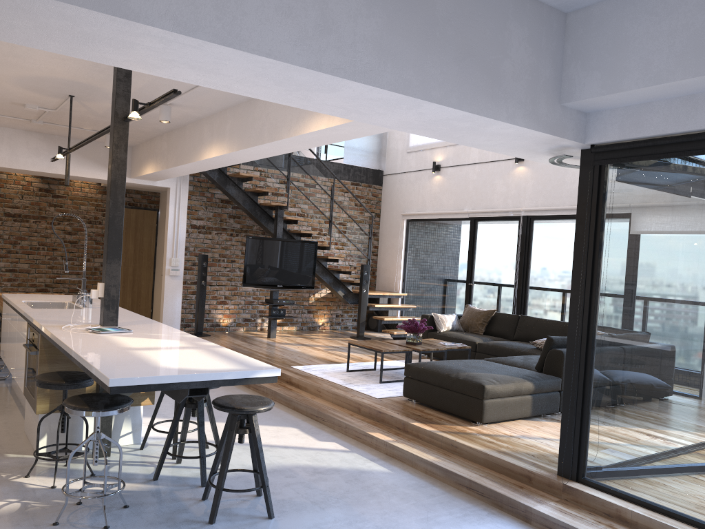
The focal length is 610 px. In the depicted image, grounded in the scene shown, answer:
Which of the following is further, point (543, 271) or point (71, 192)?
point (71, 192)

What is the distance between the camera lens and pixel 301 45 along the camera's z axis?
8.23 feet

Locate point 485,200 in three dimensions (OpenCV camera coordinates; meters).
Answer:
(2.01, -1.11, 9.21)

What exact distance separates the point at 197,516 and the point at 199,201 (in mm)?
6582

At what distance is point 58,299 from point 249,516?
3.53 metres

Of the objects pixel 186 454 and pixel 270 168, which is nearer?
pixel 186 454

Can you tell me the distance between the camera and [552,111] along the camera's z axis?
3.45 metres

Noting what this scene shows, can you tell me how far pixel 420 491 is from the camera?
3967 mm

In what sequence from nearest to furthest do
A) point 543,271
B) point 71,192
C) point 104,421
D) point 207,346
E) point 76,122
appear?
1. point 207,346
2. point 104,421
3. point 76,122
4. point 543,271
5. point 71,192

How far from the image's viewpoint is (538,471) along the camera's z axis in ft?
12.8

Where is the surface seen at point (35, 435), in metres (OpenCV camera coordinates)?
(-2.20, 1.12, 4.23)

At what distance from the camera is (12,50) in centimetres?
457

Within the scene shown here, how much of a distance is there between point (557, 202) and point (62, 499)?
6.80 meters

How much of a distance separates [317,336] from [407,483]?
5.82 metres

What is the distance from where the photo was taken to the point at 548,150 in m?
3.90

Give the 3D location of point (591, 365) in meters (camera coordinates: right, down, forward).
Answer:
(1.46, 0.56, 3.72)

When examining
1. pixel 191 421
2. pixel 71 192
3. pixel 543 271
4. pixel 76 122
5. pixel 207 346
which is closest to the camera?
pixel 207 346

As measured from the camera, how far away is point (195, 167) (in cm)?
705

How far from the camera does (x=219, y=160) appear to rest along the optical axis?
6.44 meters

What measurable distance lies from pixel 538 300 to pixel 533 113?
5.48 metres

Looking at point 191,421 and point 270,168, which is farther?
point 270,168

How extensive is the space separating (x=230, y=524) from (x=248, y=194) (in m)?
6.47

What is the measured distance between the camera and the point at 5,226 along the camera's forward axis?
9.39 meters
